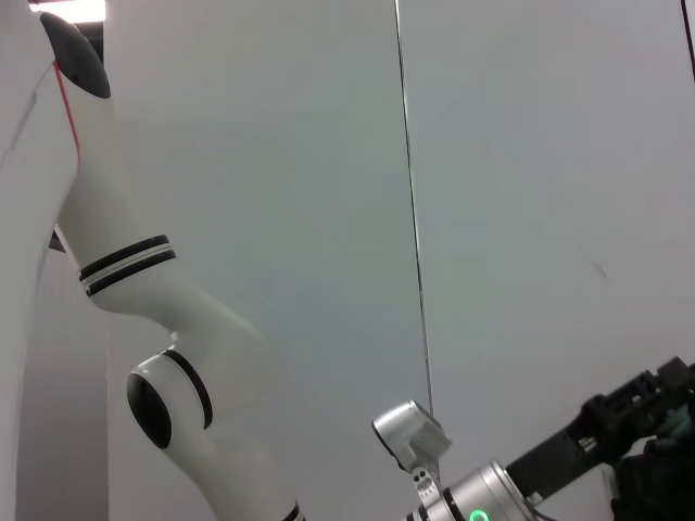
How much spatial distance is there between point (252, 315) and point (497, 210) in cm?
35.9

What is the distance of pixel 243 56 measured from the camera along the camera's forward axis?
3.050 feet

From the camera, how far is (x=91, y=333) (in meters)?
1.443

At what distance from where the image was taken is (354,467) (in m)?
0.848

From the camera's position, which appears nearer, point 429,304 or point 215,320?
point 215,320

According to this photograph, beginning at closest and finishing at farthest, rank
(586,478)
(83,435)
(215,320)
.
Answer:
(215,320)
(586,478)
(83,435)

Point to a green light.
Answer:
(478, 512)

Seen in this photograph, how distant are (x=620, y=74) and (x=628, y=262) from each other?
25.5 cm

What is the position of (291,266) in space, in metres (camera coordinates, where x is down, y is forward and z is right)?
(0.006, 0.889, -0.086)

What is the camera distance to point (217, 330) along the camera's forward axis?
50.5cm

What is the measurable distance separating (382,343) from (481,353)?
0.425 ft

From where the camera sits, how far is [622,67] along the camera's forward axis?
2.937 feet

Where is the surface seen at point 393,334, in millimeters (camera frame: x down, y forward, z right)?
(97, 870, 52)

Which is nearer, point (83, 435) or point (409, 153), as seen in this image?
point (409, 153)

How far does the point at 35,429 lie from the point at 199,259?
0.795 m

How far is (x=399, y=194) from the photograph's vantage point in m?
0.895

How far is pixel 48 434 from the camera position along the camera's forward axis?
55.96 inches

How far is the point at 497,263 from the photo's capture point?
0.875 metres
